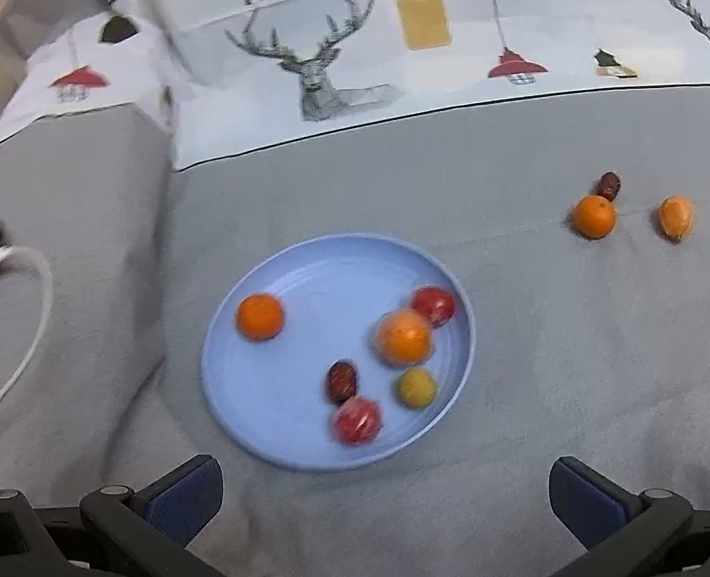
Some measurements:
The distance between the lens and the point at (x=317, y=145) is 54.3 cm.
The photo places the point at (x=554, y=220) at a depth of 42.0 cm.
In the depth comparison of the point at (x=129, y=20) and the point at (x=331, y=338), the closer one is the point at (x=331, y=338).
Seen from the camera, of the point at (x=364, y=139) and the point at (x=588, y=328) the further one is the point at (x=364, y=139).
